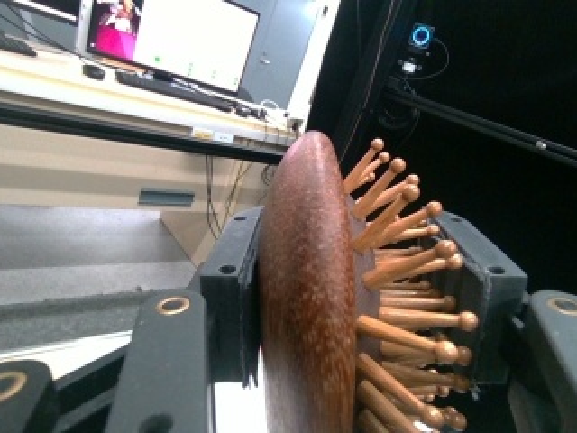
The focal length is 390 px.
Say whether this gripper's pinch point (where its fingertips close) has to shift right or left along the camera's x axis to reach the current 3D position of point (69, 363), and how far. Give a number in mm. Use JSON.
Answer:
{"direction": "left", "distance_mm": 258}

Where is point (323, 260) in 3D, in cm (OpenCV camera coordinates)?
(0.7, 0.8, 7.3)

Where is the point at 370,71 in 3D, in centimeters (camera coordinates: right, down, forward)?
(28.0, -49.5, 132.2)

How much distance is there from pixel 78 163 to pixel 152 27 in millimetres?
608

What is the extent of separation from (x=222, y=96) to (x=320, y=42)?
11.943ft

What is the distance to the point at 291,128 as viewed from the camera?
171.5 centimetres

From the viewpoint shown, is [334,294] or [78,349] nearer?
[334,294]

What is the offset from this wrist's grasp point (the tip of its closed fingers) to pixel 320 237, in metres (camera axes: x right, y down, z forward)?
(-0.008, -0.003, -0.038)

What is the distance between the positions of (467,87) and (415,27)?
0.28 m

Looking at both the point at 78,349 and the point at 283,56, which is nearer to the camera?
the point at 78,349

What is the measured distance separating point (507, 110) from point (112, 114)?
3.925ft

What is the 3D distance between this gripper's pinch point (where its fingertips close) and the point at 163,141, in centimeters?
104.0

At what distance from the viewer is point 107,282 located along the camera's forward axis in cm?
154.2

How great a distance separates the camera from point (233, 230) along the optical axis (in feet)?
0.33

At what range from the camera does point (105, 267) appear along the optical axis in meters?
1.62

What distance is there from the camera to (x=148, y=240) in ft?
6.27

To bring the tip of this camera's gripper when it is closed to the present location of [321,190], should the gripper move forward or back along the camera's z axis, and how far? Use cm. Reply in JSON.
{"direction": "back", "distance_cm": 3.1}

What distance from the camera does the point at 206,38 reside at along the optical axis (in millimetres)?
1612

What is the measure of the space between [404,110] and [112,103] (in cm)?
98.1

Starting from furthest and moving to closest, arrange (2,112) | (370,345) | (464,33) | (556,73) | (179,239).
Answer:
(179,239) > (464,33) > (556,73) > (2,112) > (370,345)

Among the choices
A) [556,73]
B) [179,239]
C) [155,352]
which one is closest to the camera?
[155,352]

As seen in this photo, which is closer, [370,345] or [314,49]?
[370,345]

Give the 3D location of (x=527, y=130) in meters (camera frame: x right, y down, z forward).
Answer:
(0.687, -0.246, 1.093)

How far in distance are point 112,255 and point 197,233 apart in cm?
36.6

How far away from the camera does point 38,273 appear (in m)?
1.47

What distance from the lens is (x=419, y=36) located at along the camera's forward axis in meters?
1.32

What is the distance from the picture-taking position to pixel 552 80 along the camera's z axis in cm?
105.3
